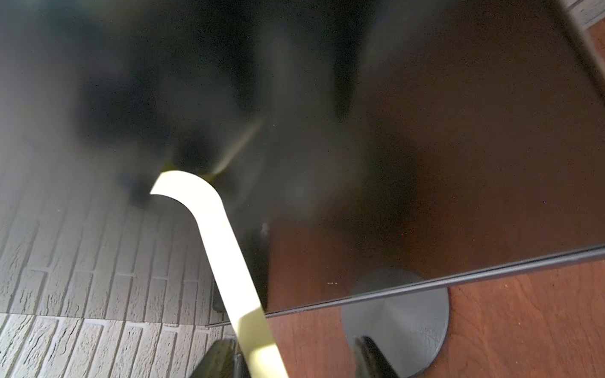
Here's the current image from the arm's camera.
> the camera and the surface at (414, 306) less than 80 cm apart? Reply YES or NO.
YES
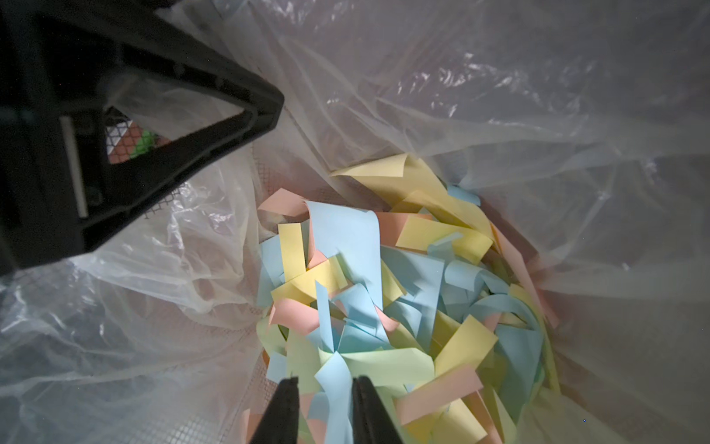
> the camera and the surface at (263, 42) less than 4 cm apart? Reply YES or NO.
NO
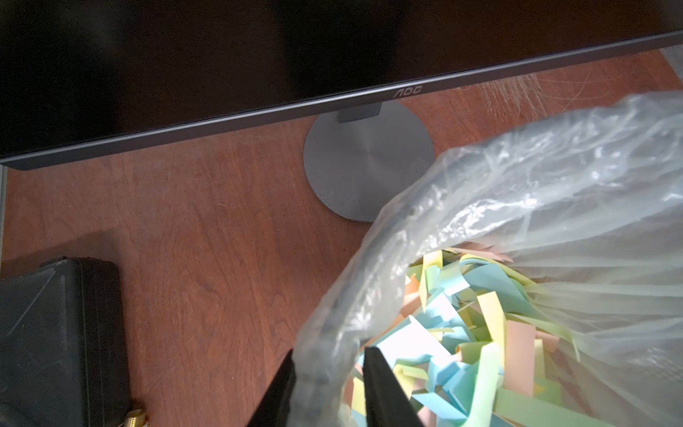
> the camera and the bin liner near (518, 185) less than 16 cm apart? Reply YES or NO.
YES
